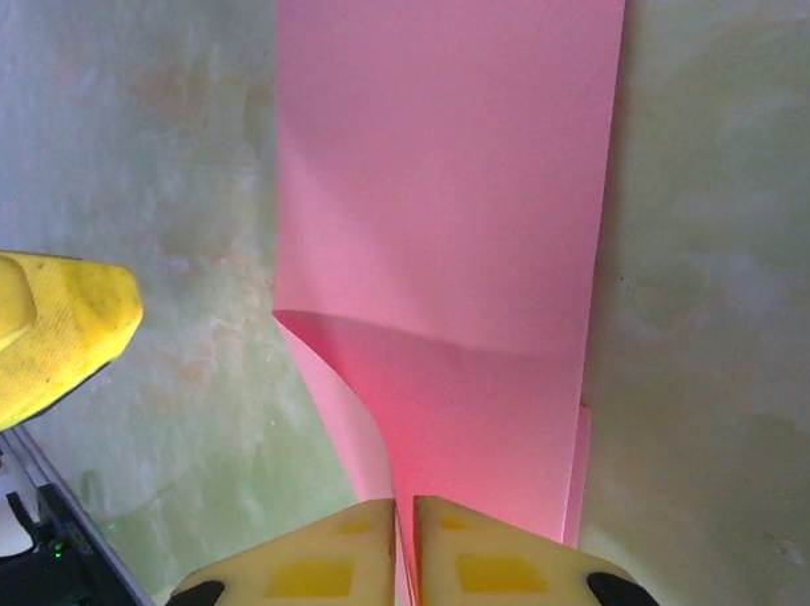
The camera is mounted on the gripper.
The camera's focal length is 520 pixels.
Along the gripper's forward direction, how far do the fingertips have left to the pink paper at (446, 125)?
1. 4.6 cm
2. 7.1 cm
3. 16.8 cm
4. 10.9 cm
1
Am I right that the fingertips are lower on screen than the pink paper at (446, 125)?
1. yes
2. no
1
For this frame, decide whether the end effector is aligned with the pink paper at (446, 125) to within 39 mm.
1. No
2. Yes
1
